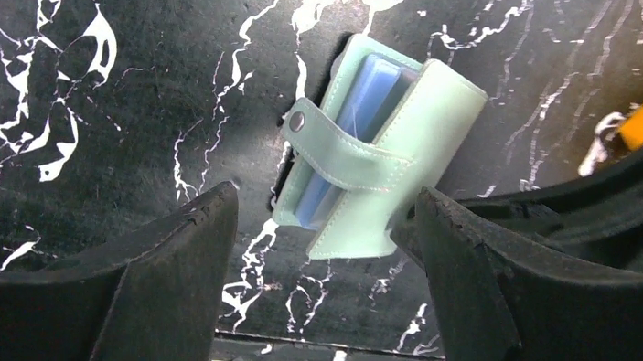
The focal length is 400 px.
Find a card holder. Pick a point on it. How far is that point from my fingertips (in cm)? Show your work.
Where the fingertips would meet: at (324, 192), depth ≈ 14.9 cm
Card holder: at (380, 151), depth ≈ 16.8 cm
Forward = object depth − fingertip depth = 16.8 − 14.9 = 1.9 cm
Right of the fingertips ≈ 2.3 cm
Down from the fingertips ≈ -1.5 cm
Total distance = √(forward² + right² + down²) = √(1.9² + 2.3² + (-1.5)²) = 3.3 cm
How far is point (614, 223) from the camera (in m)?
0.121
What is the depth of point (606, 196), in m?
0.155
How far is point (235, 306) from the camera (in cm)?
22.8
